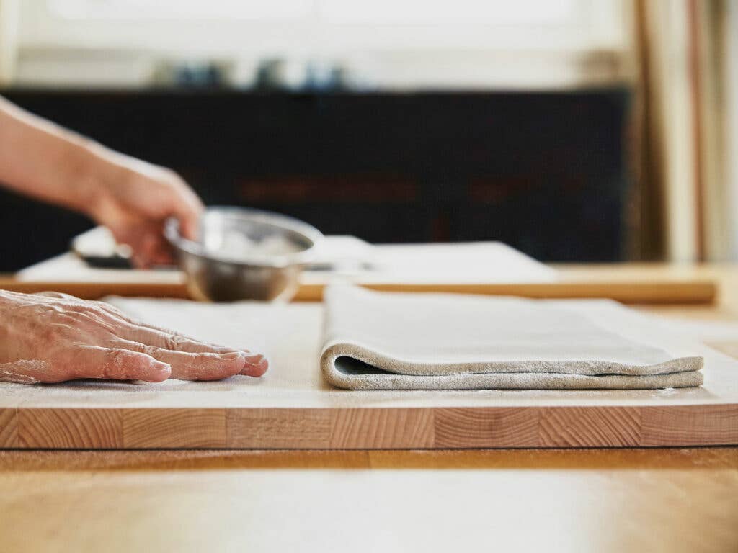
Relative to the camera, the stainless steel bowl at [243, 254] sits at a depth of 1.43 m.
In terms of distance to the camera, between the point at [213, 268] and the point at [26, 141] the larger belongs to the point at [26, 141].
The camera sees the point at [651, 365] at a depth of 0.88 m.
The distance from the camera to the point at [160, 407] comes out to 0.82 m.
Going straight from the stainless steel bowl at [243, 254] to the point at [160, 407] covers 0.62 m.
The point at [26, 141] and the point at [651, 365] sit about 0.96 m from each other.
